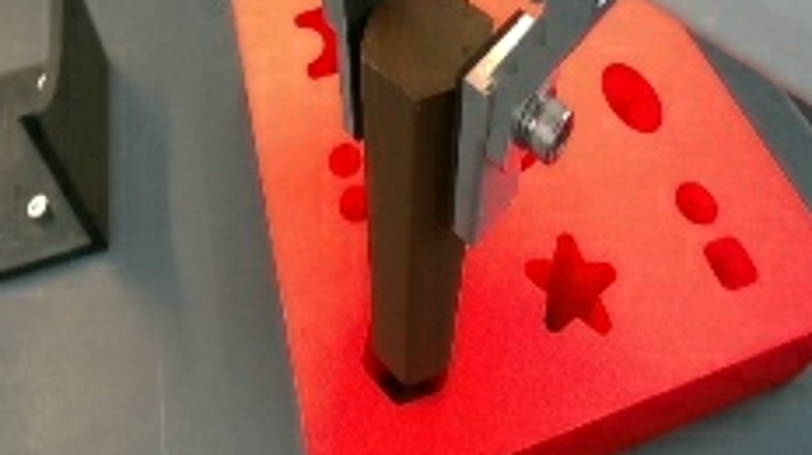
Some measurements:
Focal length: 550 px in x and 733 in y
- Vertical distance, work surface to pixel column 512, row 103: 15.7 cm
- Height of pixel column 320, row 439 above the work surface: 4.8 cm
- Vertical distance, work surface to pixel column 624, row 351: 4.9 cm
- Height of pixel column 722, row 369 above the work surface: 4.7 cm
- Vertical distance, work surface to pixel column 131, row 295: 0.0 cm
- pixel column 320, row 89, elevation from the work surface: 4.8 cm
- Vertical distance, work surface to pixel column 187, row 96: 0.0 cm
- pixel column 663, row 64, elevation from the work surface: 4.9 cm
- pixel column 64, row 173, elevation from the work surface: 4.4 cm
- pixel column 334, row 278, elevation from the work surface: 4.9 cm
